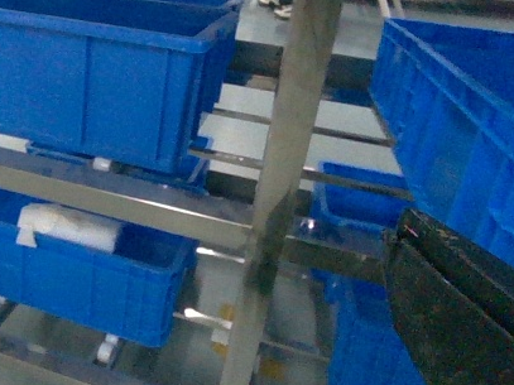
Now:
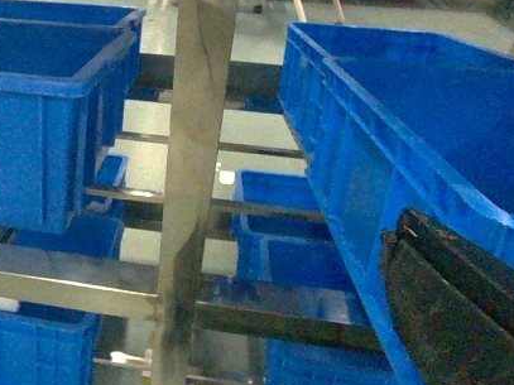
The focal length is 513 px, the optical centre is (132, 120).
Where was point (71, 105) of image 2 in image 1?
[191, 60]
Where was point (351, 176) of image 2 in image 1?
[437, 145]
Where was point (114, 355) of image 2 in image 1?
[188, 311]
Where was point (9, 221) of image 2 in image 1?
[126, 157]
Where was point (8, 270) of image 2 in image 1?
[125, 194]
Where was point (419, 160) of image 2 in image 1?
[502, 118]
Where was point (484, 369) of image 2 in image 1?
on the gripper
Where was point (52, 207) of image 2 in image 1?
[164, 148]
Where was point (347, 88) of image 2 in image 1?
[440, 68]
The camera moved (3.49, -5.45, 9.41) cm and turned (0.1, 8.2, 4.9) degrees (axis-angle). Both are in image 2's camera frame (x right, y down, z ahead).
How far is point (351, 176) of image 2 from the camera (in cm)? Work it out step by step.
In image 1: (437, 145)
Lens distortion: small
Corrected for the turn = (437, 145) rotated by (-0.1, -8.2, -4.9) degrees = (346, 123)
Parallax in y = 123 − 176 = -53 px
Pixels from centre = 123 − 120 = 3 px
Depth = (focal length × move down − pixels from centre × move ahead) / parallax = (513 × (-5.45) − 3 × 9.41) / (-53) = (-2795.85 − 28.23) / (-53) = -2824.08 / (-53) = 53.3 cm
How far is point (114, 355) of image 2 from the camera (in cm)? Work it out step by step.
In image 1: (188, 311)
Lens distortion: small
Corrected for the turn = (188, 311) rotated by (-0.1, -8.2, -4.9) degrees = (130, 308)
Parallax in y = 308 − 355 = -47 px
Pixels from centre = 308 − 120 = 188 px
Depth = (focal length × move down − pixels from centre × move ahead) / parallax = (513 × (-5.45) − 188 × 9.41) / (-47) = (-2795.85 − 1769.08) / (-47) = -4564.93 / (-47) = 97.1 cm
